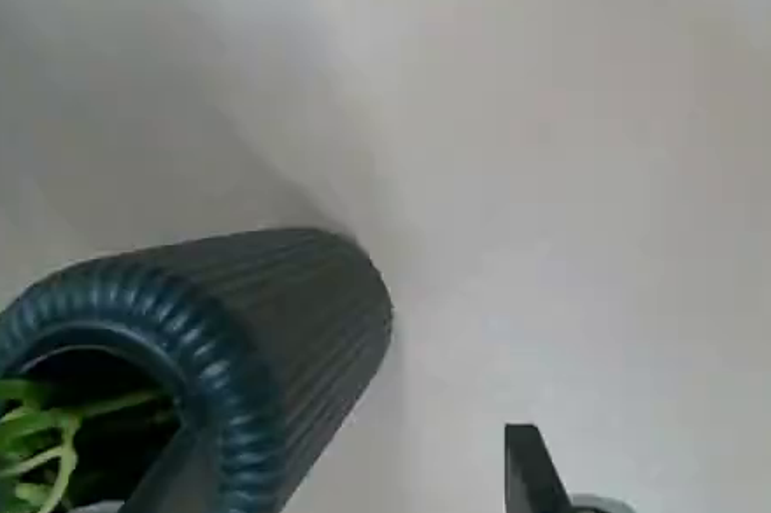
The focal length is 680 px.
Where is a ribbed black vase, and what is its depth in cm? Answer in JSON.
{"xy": [260, 326], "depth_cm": 21.5}
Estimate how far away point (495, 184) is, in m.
0.378
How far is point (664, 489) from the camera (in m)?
0.373
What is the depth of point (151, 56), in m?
0.378
